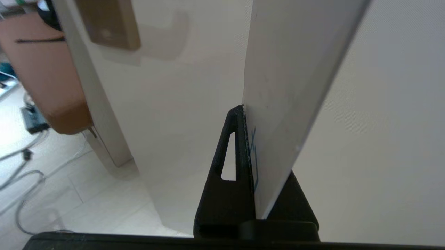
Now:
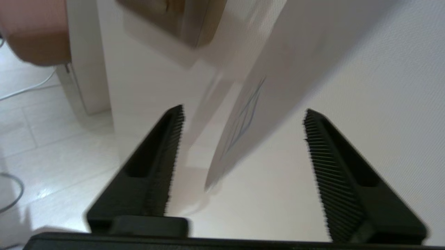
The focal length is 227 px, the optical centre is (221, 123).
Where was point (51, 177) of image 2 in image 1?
[98, 224]
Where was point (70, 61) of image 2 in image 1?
[93, 125]
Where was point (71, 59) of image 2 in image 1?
[93, 123]
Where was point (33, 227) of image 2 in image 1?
out of view
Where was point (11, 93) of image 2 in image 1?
[58, 167]
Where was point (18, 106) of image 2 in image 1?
[64, 174]
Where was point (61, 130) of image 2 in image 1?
[98, 185]
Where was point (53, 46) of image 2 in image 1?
[78, 116]
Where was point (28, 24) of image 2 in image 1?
[59, 105]
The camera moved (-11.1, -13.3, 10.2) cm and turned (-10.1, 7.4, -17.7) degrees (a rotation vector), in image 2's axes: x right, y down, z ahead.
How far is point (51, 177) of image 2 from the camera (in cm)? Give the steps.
Match in image 1: (98, 224)
Lens distortion: small
Without the rotation = (98, 224) rotated by (10.1, -7.4, 17.7) degrees = (44, 139)
Parallax in y = 139 - 177 = -38 px
Pixels from centre = 139 - 123 = 16 px
Depth = (focal length × move down - pixels from centre × move ahead) / parallax = (227 × (-13.3) - 16 × 10.2) / (-38) = (-3019.1 - 163.2) / (-38) = -3182.3 / (-38) = 83.7 cm
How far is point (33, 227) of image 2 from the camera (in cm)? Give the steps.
Match in image 1: out of view, so can't triangulate
Depth ≈ 75.0 cm
